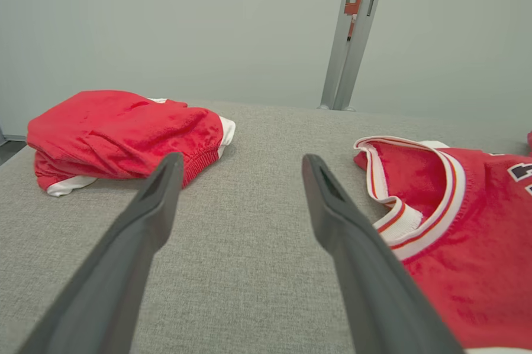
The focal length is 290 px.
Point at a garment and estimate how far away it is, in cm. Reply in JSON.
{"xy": [106, 135], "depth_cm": 26.5}
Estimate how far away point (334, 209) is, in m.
0.08
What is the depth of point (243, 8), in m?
0.65
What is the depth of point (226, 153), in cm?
32.2
